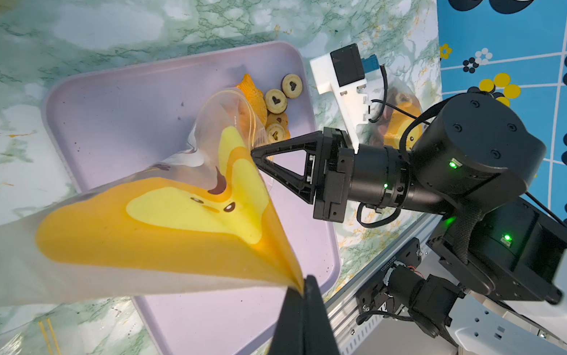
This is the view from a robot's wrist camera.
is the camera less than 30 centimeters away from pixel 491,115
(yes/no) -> Yes
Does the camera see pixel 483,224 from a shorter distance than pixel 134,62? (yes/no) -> Yes
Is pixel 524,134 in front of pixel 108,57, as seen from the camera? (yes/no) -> Yes
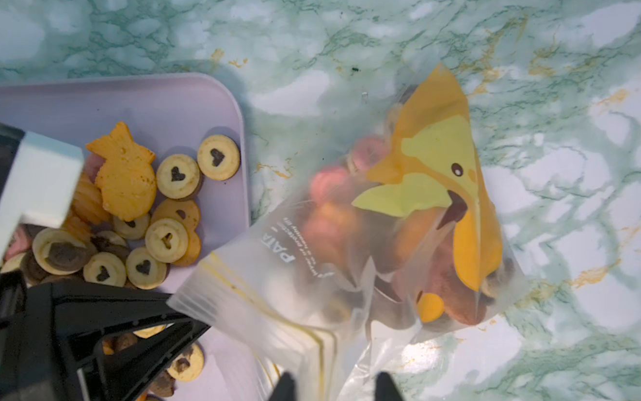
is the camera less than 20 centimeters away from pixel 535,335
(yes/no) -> No
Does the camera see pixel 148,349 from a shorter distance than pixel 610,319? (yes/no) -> Yes
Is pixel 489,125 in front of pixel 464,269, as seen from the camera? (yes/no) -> No
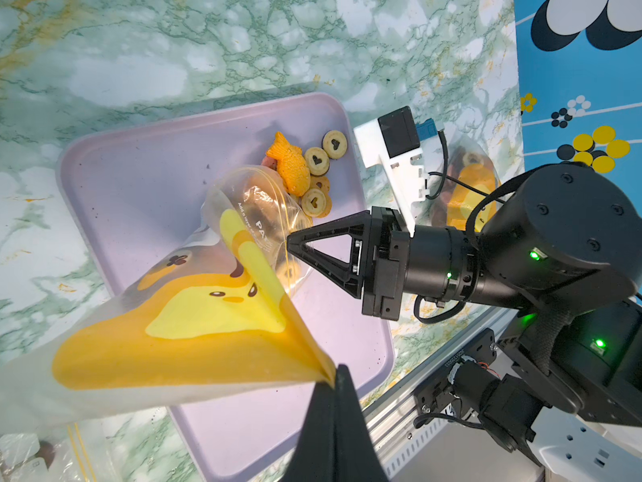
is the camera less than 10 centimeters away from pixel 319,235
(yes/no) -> No
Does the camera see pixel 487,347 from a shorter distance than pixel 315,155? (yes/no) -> No
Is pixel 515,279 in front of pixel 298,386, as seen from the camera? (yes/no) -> Yes
